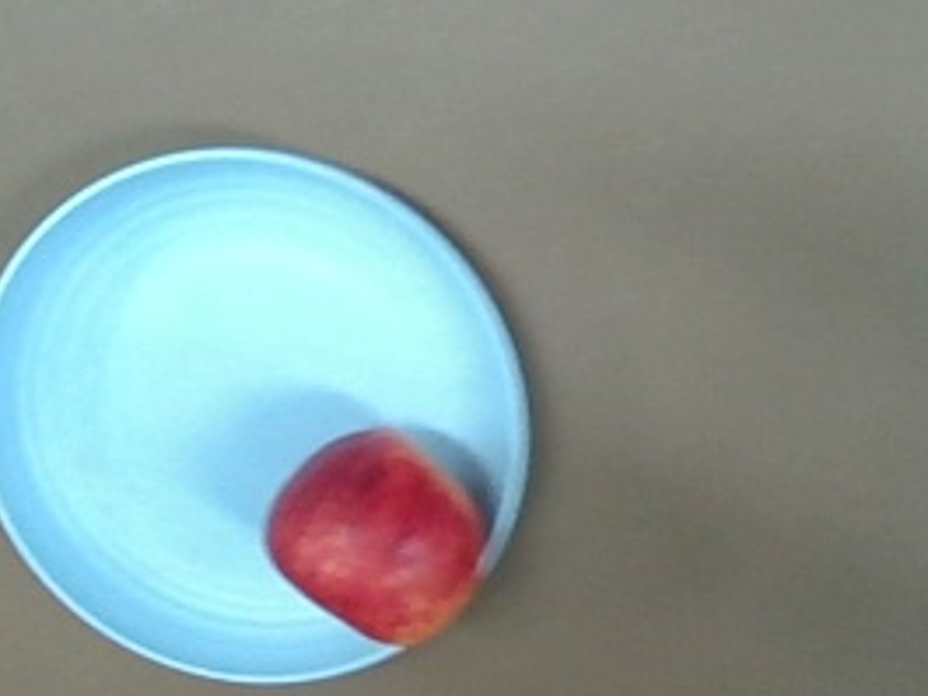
Prompt: Width across the apple at column 372, row 529, please. Answer in a sentence.
Response: My estimate is 0.075 metres.

Prompt: What depth would a depth sensor at the camera report for the blue plate at column 225, row 309? Answer in a sentence.
Response: It's roughly 0.487 metres from the lens.

Prompt: Using depth, how far is the blue plate at column 225, row 309 from the apple at column 372, row 529? Tell me briefly.
Response: 0.101 metres

